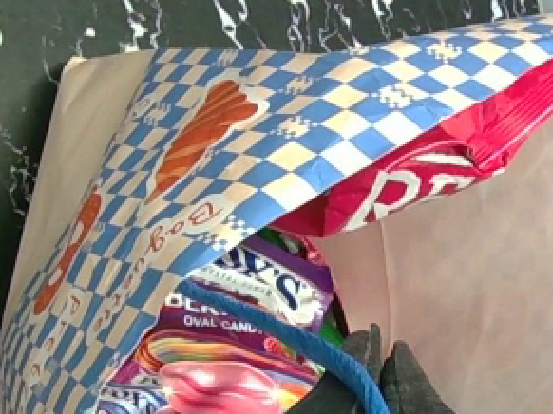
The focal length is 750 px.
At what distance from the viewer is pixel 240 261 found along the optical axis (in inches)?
13.69

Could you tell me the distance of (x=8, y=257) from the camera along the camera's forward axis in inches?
16.59

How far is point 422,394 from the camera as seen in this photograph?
10.2 cm

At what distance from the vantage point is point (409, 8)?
625mm

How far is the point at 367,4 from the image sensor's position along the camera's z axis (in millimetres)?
597

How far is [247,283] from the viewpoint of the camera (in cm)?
34.8
